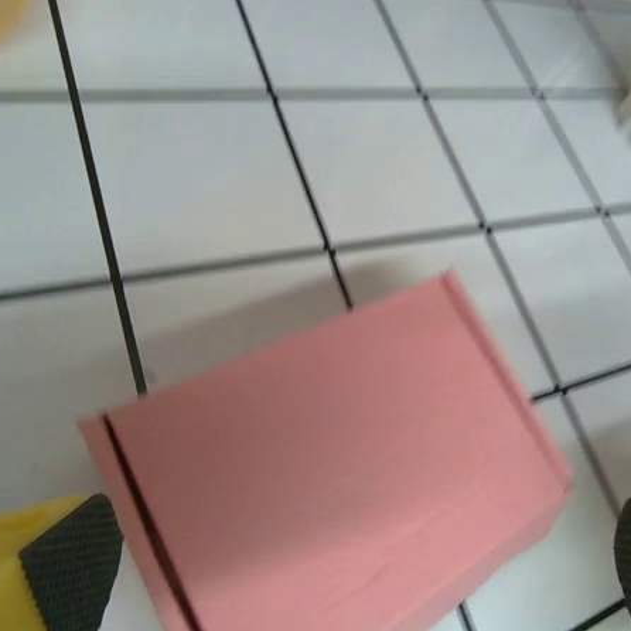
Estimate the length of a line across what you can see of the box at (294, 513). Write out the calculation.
Real size ≈ 15.4 cm
Edges: (142, 576), (537, 415)
Apparent size = √((537 − 142)² + (576 − 415)²) = 427 px
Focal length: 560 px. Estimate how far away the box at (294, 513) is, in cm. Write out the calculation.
Depth = focal length × real size / apparent size = 560 × 15.4 / 427 = 20.2 cm
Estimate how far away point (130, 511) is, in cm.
16.7
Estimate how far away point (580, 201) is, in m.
0.364
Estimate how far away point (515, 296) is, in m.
0.310
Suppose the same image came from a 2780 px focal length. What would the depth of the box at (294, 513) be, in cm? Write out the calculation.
Depth = focal length × real size / apparent size = 2780 × 15.4 / 427 = 100.3 cm
